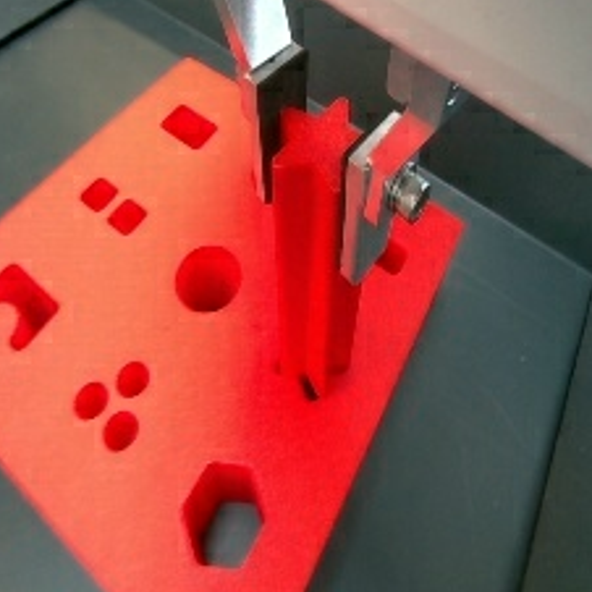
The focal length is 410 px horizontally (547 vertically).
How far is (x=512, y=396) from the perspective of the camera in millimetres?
257

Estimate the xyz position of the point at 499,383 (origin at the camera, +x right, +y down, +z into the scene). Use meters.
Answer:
(0.131, 0.042, 0.261)

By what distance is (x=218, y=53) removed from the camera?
0.409 m

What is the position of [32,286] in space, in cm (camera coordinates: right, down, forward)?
(-14.7, -0.4, 22.7)

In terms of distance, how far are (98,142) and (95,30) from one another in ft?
0.690

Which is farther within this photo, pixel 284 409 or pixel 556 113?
pixel 284 409

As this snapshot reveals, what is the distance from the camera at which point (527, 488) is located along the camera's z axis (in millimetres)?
232

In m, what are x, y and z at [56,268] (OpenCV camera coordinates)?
(-0.133, -0.011, 0.225)

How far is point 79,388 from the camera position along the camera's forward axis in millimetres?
195

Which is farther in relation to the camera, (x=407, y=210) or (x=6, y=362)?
(x=6, y=362)

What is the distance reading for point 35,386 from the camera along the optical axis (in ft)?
0.638

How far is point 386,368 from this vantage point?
208 millimetres

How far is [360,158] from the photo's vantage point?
10.5cm

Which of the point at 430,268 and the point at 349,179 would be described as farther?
the point at 430,268

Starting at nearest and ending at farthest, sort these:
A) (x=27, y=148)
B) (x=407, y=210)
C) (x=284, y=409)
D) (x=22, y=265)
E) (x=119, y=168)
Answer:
(x=407, y=210) < (x=284, y=409) < (x=22, y=265) < (x=119, y=168) < (x=27, y=148)

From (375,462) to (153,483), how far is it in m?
0.124

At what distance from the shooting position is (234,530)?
214 millimetres

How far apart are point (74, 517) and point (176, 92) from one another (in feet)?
0.718

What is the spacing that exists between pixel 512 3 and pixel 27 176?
0.362m

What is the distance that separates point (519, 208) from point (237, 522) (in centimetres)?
26.7

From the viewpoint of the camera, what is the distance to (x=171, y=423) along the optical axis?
19.0 cm

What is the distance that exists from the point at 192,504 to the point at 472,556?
0.487ft

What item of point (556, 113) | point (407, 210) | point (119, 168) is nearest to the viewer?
point (556, 113)
